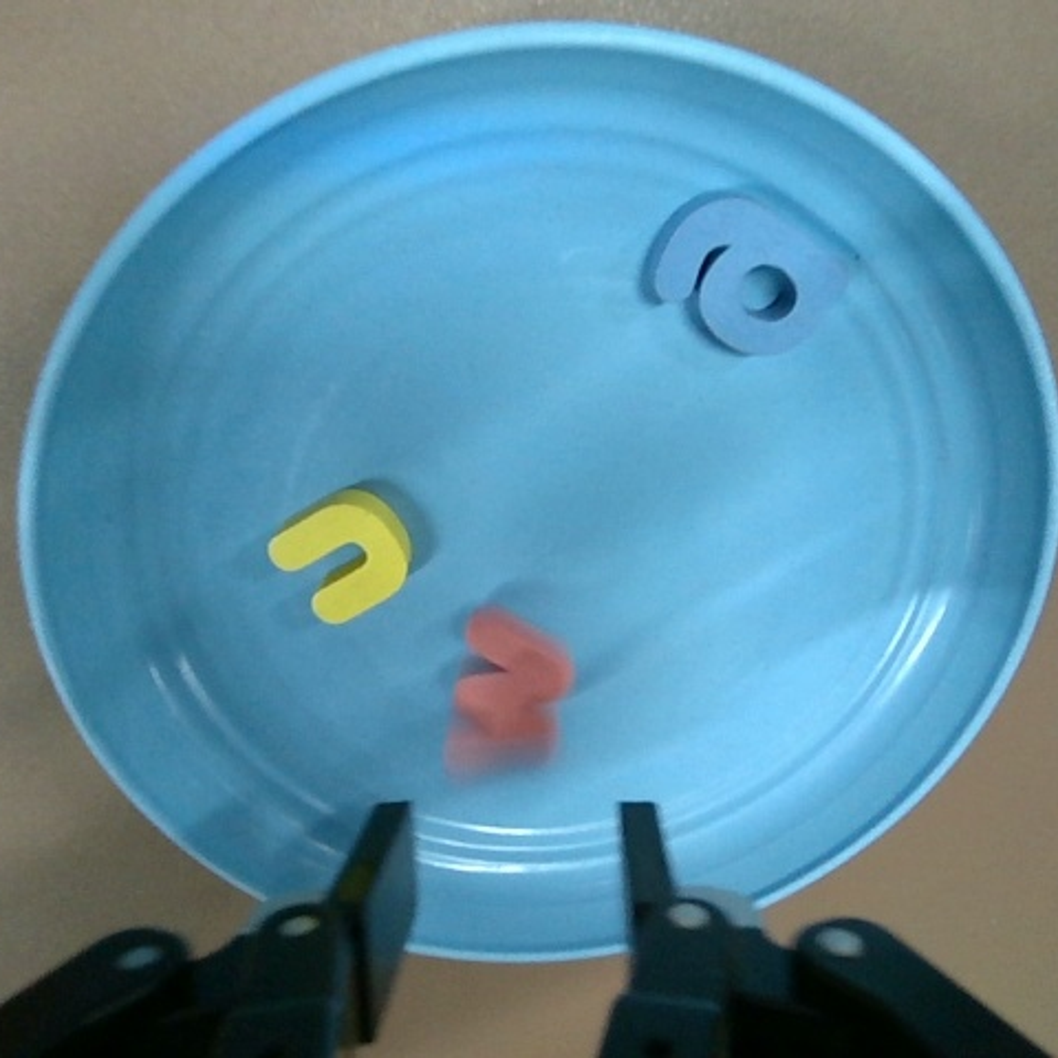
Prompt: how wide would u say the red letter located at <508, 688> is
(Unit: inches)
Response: Something like 1.0 inches.

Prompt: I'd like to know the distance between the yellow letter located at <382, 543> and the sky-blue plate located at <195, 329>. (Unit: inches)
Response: That's roughly 2.1 inches.

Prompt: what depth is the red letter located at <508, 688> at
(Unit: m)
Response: 0.194 meters from the camera.

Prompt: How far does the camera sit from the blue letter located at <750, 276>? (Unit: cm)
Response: Around 15.9 centimeters.

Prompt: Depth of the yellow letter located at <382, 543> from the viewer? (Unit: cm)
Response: Estimated at 17.3 centimeters.

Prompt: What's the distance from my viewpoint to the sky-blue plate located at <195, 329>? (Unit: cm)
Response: That's 14.7 centimeters.

